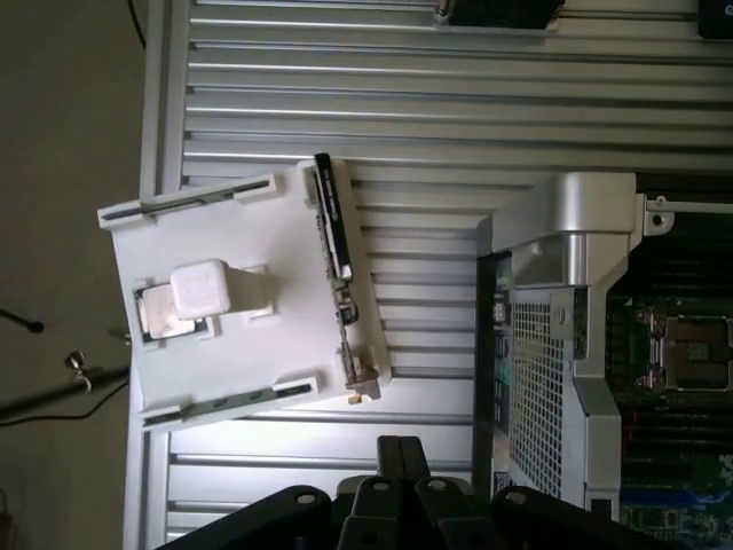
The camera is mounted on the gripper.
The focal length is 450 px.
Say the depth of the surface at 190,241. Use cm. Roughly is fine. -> roughly 38 cm
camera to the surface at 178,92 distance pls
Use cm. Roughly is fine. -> roughly 39 cm
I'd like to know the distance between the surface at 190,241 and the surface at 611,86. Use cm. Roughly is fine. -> roughly 39 cm
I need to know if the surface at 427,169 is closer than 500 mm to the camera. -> yes
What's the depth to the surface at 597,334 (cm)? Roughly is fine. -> roughly 23 cm
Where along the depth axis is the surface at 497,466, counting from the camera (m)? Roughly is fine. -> roughly 0.36 m
